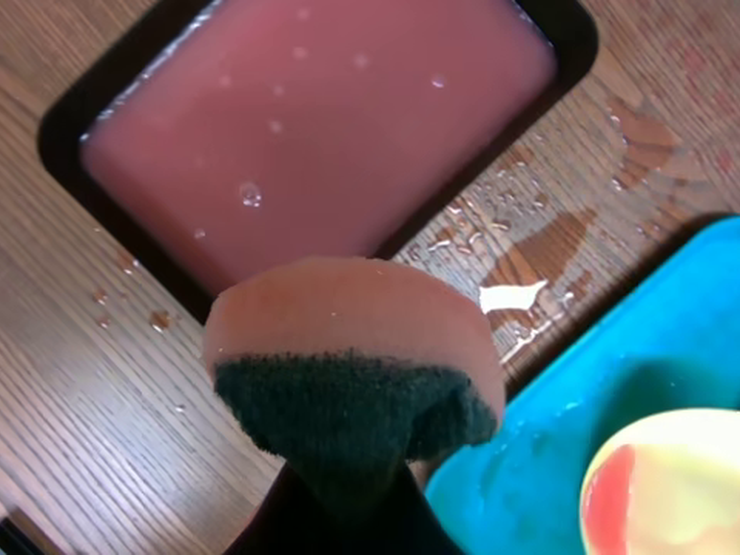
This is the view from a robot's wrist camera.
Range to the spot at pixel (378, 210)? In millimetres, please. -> about 308 millimetres
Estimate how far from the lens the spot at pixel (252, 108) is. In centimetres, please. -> about 29.6 centimetres
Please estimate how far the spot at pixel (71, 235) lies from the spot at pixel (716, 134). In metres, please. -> about 0.410 metres
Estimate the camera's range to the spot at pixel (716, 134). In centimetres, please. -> about 32.6 centimetres
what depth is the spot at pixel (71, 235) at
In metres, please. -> about 0.300 metres
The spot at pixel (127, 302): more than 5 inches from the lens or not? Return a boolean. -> true
